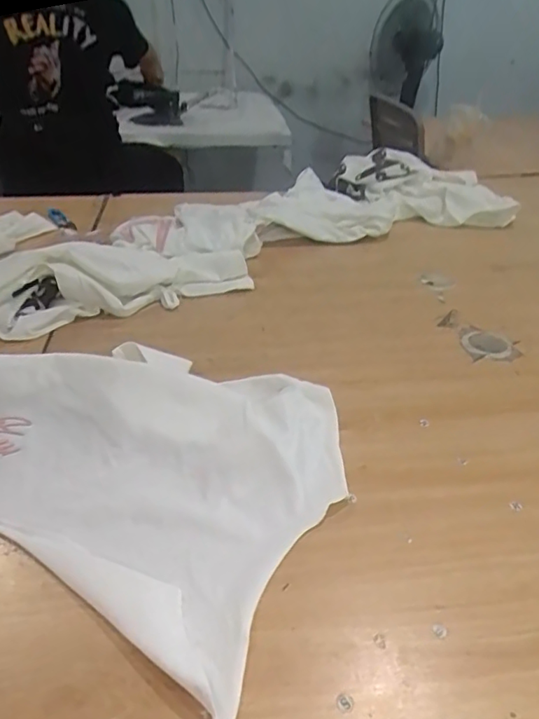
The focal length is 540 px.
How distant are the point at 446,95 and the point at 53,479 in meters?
2.557

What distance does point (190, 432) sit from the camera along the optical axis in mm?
558

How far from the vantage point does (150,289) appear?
0.828 m

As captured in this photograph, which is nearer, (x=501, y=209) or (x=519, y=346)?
(x=519, y=346)

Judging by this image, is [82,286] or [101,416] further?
[82,286]

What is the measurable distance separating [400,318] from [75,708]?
0.605 meters

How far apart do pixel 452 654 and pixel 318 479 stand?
0.591 feet

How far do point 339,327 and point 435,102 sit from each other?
208.9cm

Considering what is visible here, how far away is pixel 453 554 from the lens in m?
0.471

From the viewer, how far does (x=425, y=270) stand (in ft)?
2.990

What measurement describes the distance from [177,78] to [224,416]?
6.533 feet

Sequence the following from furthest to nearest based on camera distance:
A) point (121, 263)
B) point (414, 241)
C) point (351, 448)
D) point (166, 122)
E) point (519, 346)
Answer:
point (166, 122) → point (414, 241) → point (121, 263) → point (519, 346) → point (351, 448)

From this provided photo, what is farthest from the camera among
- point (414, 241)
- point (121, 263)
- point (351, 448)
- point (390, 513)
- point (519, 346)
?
point (414, 241)

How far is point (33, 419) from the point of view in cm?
61.3

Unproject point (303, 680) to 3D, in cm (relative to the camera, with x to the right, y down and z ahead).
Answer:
(2.4, 22.7, 38.5)

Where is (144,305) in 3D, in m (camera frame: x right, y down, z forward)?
(-0.188, -0.080, 0.819)

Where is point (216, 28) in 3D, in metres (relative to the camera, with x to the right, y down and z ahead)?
(-0.226, -1.416, 2.333)

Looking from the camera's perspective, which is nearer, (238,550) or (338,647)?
(338,647)

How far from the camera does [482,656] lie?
1.314 ft

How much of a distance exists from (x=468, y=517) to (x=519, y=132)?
1.413 metres

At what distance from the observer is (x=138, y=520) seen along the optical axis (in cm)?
50.2

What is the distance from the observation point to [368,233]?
1.021 metres

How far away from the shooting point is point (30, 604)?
433mm
